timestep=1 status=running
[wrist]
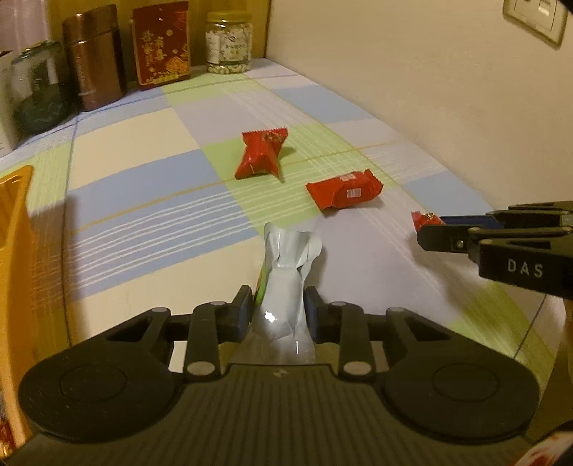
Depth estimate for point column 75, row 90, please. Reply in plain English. Seen from the camera, point column 75, row 90 lies at a depth of 34.5cm.
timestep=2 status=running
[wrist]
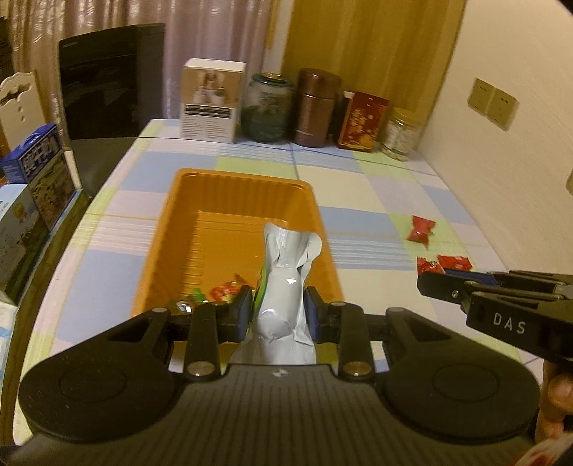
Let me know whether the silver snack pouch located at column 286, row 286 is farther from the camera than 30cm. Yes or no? no
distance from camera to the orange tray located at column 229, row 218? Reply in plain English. Seen from the camera, the orange tray located at column 229, row 218 lies at a depth of 43.3cm.
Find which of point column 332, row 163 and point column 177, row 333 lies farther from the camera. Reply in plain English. Of the two, point column 332, row 163 and point column 177, row 333, the farther is point column 332, row 163.
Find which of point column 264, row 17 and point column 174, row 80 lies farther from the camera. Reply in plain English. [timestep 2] Of the two, point column 264, row 17 and point column 174, row 80, the farther is point column 174, row 80.
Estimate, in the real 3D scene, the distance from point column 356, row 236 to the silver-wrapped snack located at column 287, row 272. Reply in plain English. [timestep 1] The distance separating point column 356, row 236 and the silver-wrapped snack located at column 287, row 272 is roughly 10.1cm.
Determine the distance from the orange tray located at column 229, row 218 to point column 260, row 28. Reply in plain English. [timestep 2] The estimated distance from point column 260, row 28 to the orange tray located at column 229, row 218 is 127.7cm.
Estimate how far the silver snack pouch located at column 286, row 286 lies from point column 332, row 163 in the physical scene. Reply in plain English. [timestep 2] The straight-line distance between point column 332, row 163 and the silver snack pouch located at column 286, row 286 is 54.2cm.
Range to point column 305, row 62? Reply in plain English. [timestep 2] The distance from the camera to point column 305, row 62 comes out to 61.7cm.
